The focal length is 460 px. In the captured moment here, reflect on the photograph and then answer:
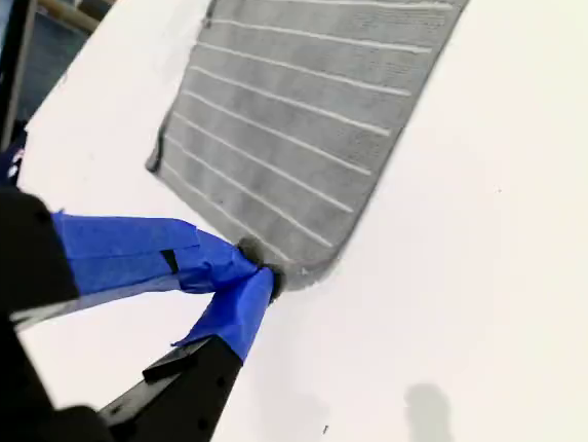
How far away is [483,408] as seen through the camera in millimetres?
187

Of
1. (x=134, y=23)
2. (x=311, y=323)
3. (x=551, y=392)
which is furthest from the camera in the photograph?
(x=134, y=23)

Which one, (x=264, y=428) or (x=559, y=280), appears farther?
(x=264, y=428)

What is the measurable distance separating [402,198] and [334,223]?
0.040 meters

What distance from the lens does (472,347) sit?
194 millimetres

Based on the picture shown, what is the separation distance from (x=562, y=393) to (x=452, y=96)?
0.450ft

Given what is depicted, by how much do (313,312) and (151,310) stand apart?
0.131m

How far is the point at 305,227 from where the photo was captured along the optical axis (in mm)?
261

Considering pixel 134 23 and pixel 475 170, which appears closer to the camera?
pixel 475 170

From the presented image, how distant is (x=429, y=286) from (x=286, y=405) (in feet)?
0.326

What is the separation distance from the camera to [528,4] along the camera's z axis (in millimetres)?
209

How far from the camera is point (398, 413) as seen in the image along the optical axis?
8.18 inches

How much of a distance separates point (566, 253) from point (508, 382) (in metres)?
0.056

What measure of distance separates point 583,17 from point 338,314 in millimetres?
171

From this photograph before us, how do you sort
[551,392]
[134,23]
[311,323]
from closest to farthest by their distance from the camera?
[551,392] < [311,323] < [134,23]

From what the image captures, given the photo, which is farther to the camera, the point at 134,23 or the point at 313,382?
the point at 134,23

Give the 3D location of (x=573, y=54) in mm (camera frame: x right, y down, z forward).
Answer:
(116, -69, 192)

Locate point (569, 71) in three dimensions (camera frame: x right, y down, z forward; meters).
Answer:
(0.114, -0.062, 0.192)

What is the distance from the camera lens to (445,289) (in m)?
0.207

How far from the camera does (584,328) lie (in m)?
0.171

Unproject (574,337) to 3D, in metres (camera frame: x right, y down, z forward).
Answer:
(0.105, 0.044, 0.173)

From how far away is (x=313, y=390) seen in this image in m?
0.237

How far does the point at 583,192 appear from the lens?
0.589ft
